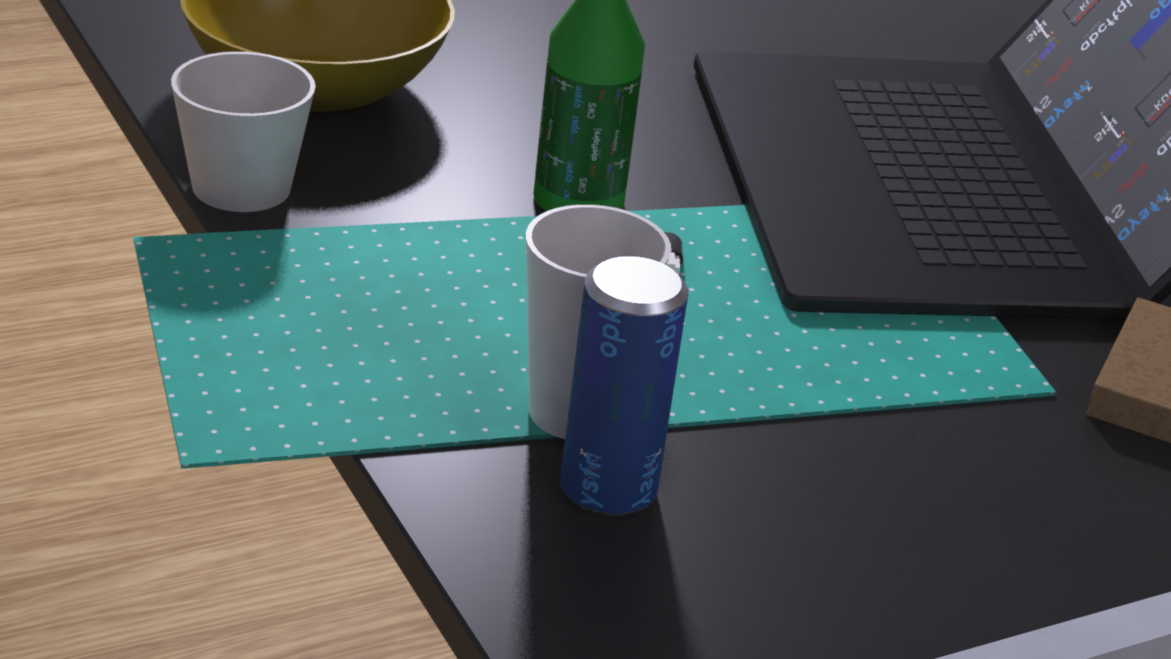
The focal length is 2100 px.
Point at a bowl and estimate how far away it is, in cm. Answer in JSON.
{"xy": [330, 40], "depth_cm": 154.6}
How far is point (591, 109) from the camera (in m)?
1.33
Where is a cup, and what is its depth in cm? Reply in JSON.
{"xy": [238, 143], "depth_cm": 130.5}
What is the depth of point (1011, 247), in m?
1.38
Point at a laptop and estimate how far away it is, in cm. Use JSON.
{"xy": [963, 170], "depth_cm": 146.3}
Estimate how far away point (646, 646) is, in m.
1.03
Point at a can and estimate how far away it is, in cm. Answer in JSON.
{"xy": [622, 385], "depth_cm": 106.6}
